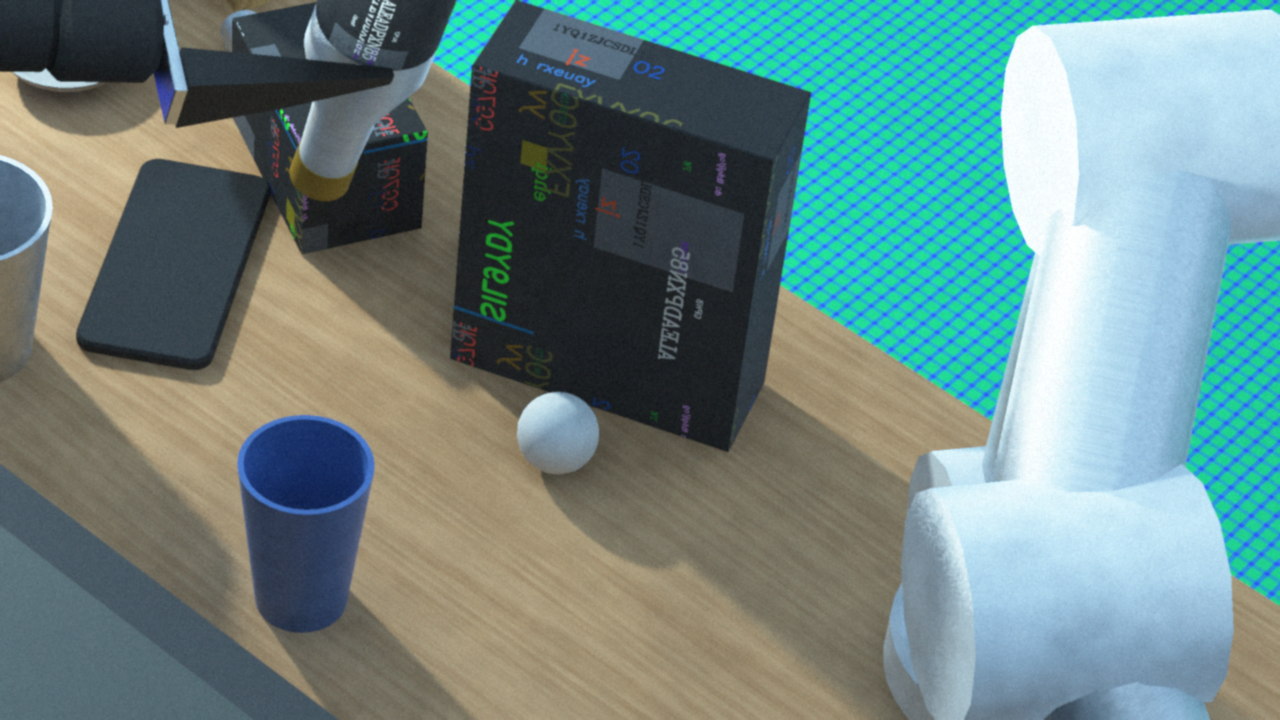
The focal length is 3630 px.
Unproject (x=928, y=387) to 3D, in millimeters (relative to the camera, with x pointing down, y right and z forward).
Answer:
(15, 157, 1970)

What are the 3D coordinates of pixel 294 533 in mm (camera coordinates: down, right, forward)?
(83, -166, 1743)

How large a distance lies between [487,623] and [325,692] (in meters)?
0.093

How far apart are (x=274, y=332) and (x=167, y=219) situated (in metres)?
0.099

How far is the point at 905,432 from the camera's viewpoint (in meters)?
1.944

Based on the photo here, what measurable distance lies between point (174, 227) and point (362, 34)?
0.373 metres

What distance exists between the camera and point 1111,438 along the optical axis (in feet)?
4.813

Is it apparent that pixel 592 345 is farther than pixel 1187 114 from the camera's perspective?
Yes

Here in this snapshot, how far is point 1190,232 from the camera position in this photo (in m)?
1.507

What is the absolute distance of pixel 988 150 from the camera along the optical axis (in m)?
3.045

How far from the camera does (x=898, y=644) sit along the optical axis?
179.3 cm

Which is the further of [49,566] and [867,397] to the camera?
[867,397]

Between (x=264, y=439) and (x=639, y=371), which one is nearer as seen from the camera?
(x=264, y=439)

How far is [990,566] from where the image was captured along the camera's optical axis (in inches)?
56.20

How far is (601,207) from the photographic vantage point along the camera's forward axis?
1.838m

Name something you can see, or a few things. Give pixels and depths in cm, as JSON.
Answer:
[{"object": "box", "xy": [624, 222], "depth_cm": 183.9}, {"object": "ball", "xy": [558, 433], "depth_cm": 186.9}]

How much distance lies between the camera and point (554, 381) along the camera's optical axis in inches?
76.12

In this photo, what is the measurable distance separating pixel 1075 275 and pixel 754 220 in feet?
1.083
